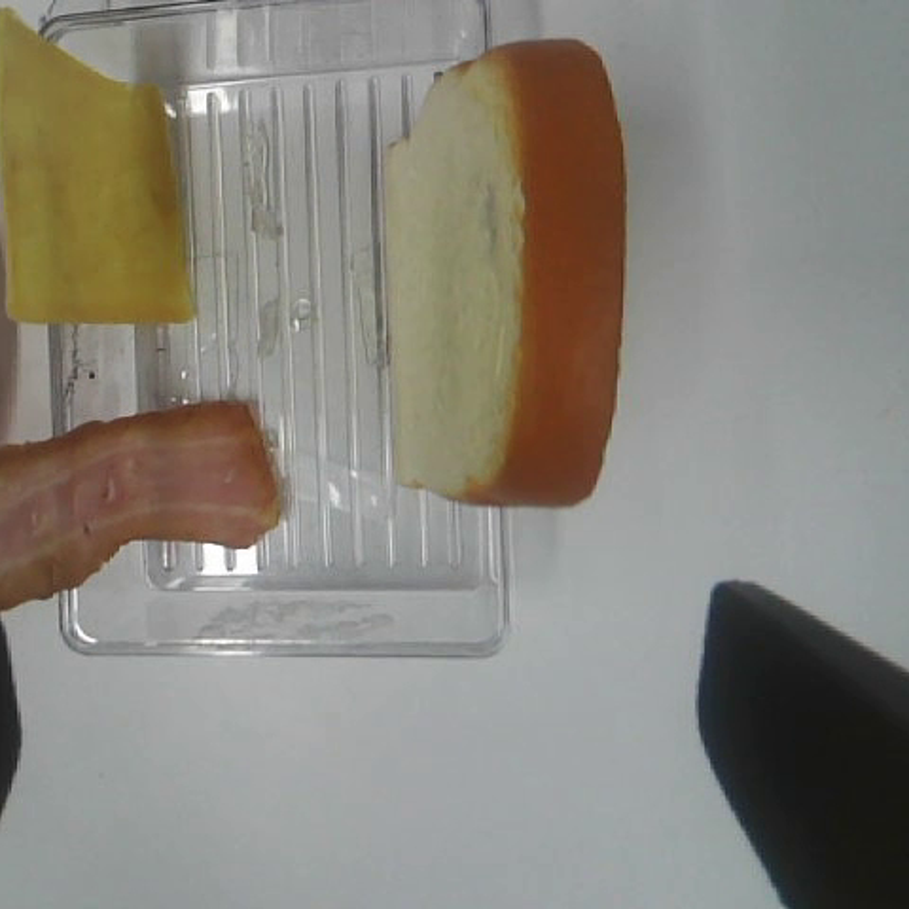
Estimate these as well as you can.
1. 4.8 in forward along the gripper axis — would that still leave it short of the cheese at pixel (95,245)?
Yes.
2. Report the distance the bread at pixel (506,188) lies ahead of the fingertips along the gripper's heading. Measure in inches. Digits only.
3.3
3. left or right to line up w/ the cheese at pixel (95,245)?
left
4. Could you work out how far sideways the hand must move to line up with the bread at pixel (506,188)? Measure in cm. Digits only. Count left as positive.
-3.3
